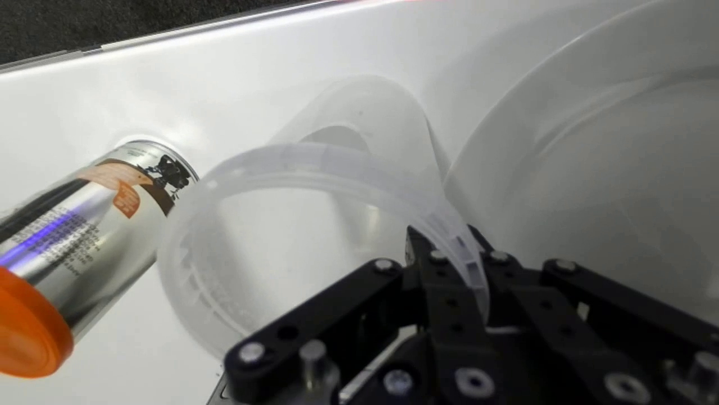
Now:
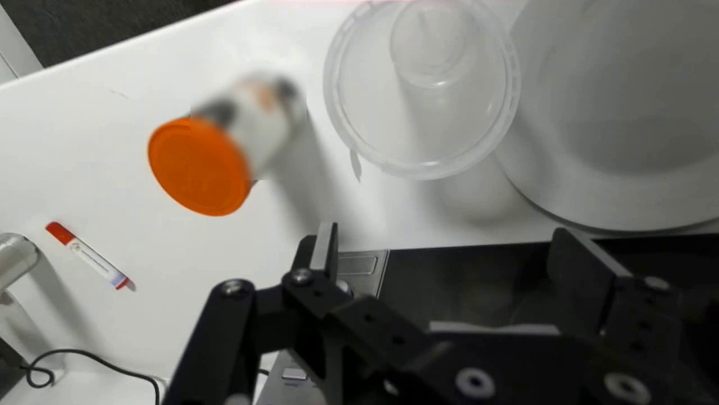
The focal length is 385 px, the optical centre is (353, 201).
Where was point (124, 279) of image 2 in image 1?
out of view
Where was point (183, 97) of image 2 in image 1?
[42, 162]
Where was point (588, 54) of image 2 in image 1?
[565, 177]
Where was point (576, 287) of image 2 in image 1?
on the gripper
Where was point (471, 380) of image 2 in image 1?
on the gripper
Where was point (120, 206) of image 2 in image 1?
out of view
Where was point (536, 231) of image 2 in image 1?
hidden
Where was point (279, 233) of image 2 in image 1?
[178, 328]
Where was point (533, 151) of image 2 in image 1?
hidden
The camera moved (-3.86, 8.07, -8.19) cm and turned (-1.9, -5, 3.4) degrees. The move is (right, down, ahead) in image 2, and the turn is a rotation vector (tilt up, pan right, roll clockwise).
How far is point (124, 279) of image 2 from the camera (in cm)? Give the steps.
Match in image 1: out of view, so can't triangulate
Depth ≈ 60.7 cm
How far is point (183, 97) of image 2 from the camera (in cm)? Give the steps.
Match in image 1: (42, 162)
Lens distortion: small
Without the rotation = (42, 162) rotated by (1.9, 5, -3.4) degrees = (91, 168)
Disparity in x = 91 - 183 = -92 px
Pixels from centre = 91 - 353 = -262 px
Depth = (focal length · move right - pixels from centre · move ahead) / disparity = (385 · (-3.86) - (-262) · (-8.19)) / (-92) = (-1486.1 - 2145.78) / (-92) = -3631.88 / (-92) = 39.5 cm
